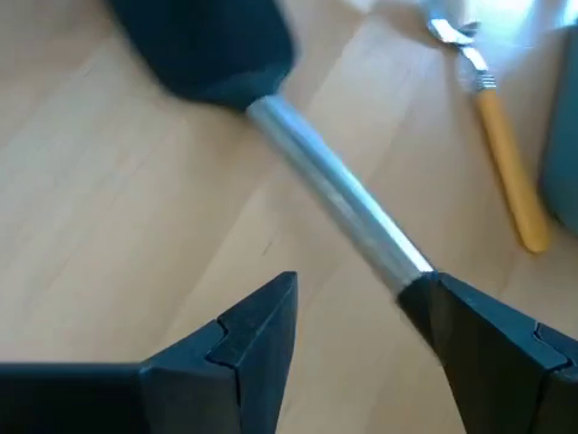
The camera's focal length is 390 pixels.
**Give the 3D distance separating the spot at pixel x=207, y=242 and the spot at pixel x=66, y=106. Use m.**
0.083

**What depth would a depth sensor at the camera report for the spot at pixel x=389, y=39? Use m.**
0.223

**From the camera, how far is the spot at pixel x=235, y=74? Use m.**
0.187

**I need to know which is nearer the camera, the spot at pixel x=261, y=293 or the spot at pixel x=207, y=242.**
spot at pixel x=261, y=293

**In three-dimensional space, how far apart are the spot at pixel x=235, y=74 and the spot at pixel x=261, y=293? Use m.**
0.130

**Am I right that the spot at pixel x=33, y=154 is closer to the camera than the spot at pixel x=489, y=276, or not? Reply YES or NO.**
YES.

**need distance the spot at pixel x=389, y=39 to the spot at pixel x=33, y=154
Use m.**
0.188

